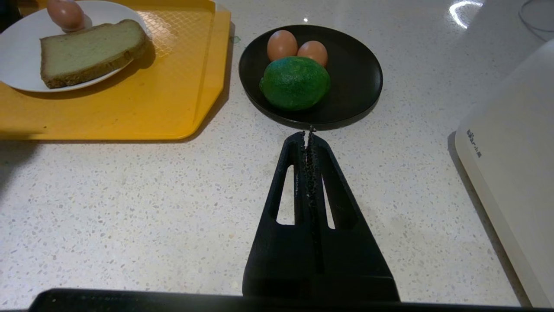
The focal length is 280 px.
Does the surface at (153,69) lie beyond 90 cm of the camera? no
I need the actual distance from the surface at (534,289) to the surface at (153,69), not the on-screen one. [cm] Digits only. 50.2
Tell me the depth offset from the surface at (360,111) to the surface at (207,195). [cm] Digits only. -5.2
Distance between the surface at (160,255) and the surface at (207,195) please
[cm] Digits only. 7.4
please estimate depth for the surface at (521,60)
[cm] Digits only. 45.7
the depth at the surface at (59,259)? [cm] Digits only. 26.2
